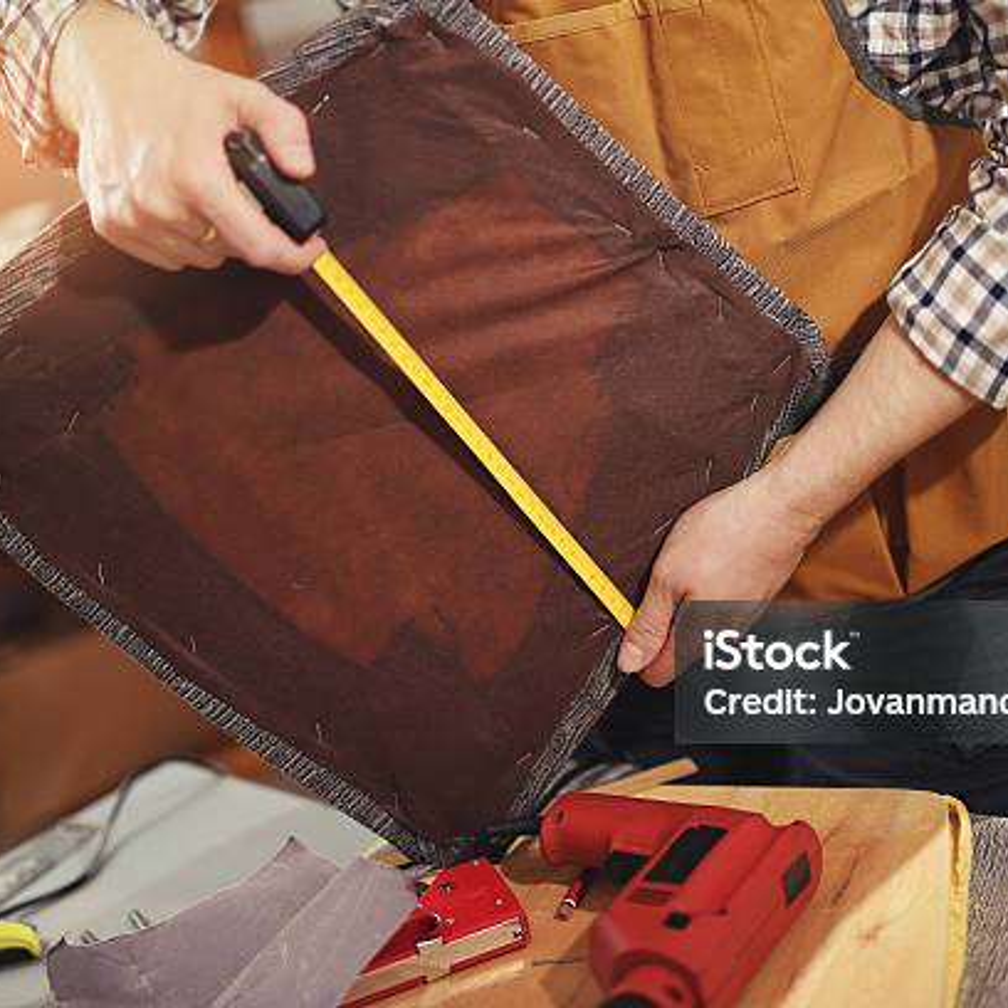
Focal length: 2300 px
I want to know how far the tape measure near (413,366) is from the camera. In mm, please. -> About 1405 mm
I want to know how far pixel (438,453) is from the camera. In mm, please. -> About 1441 mm
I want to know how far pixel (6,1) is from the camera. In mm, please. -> About 1440 mm
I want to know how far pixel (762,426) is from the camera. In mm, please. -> About 1500 mm
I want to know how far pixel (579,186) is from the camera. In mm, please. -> About 1431 mm
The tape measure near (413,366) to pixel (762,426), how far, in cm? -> About 24.4 cm
